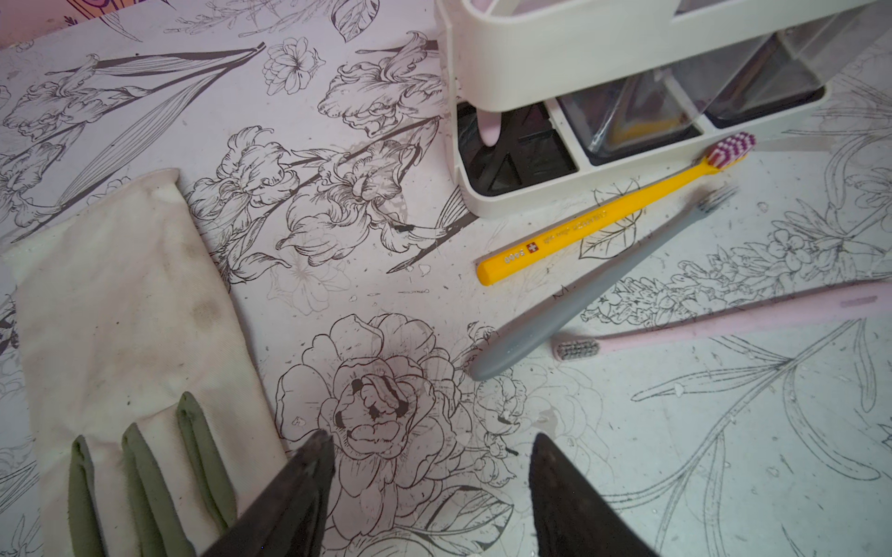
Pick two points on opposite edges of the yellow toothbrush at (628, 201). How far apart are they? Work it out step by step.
Physical size ~ 18.1 cm
Edge pixels: (478, 278), (754, 138)
Apparent size = sqrt((754 - 478)**2 + (278 - 138)**2) = 309 px
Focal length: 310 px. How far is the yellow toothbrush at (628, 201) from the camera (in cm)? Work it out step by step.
Distance = focal length * physical size / apparent size = 310 * 18.1 / 309 = 18.2 cm
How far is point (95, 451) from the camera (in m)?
0.17
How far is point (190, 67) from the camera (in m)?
0.29
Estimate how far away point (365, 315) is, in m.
0.19
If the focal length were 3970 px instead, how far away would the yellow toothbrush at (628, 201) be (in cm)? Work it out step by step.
Distance = focal length * physical size / apparent size = 3970 * 18.1 / 309 = 232.5 cm
